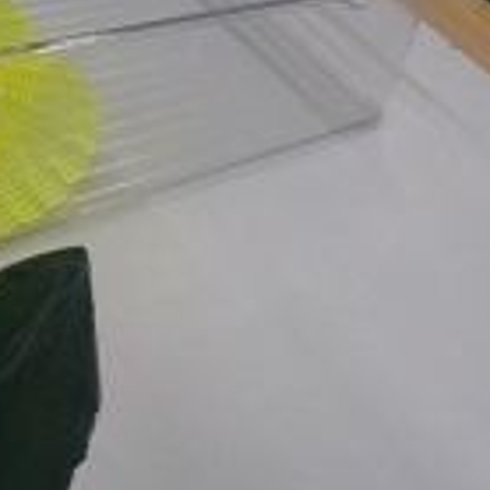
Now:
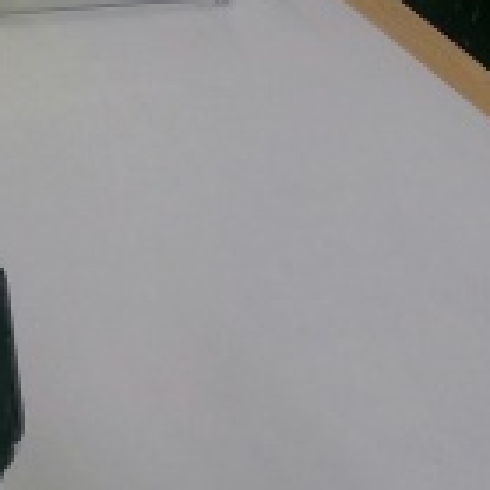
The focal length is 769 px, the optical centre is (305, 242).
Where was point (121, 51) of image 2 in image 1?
[256, 230]
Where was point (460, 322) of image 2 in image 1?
out of view
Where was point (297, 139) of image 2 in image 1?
[481, 336]
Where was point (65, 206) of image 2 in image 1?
out of view
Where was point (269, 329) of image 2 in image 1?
out of view
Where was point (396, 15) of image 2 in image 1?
out of view
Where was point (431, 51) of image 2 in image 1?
out of view
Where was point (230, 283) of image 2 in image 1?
out of view
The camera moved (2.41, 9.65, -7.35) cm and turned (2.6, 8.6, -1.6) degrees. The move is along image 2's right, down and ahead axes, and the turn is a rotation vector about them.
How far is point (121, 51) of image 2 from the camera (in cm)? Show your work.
Same point in image 1: (256, 230)
Lens distortion: small
Without the rotation = (256, 230) rotated by (-2.6, -8.6, 1.6) degrees = (138, 262)
Shift in y = 262 - 51 = 211 px
Pixels from centre = 262 - 242 = 20 px
Depth = (focal length · move down - pixels from centre · move ahead) / shift = (769 · 9.65 - 20 · (-7.35)) / 211 = (7420.85 - (-147)) / 211 = 7567.85 / 211 = 35.9 cm
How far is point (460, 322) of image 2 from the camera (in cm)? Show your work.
Same point in image 1: out of view, so can't triangulate
Depth ≈ 30.7 cm
